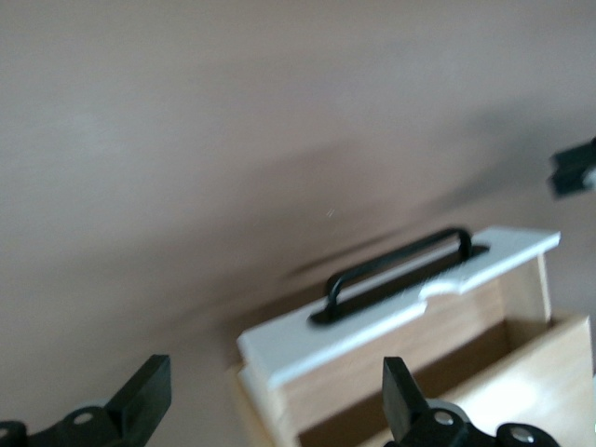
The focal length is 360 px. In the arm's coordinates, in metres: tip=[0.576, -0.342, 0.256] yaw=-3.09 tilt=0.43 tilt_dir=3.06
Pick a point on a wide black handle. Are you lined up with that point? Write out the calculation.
Wide black handle: pixel (371, 265)
Going straight down, the gripper lands at: (195, 255)
Offset right in the picture: about 0.158 m
Offset up in the picture: about -0.008 m
Picture right, in the arm's axes = (cos(yaw), sin(yaw)) = (cos(-3.09), sin(-3.09)) = (-0.999, -0.052)
Picture up, in the arm's axes = (-sin(yaw), cos(yaw)) = (0.052, -0.999)
Move = offset right * picture right + offset up * picture up = 0.158 * (-0.999, -0.052) + (-0.008) * (0.052, -0.999) = (-0.158, 0.000) m
New position = tip + move = (0.576, -0.342) + (-0.158, 0.000) = (0.418, -0.342) m
Length of the move = sqrt((-0.158)^2 + 0.000^2) = 0.158 m
Lined up (within 0.02 m)? 0.158 >= 0.02, so no
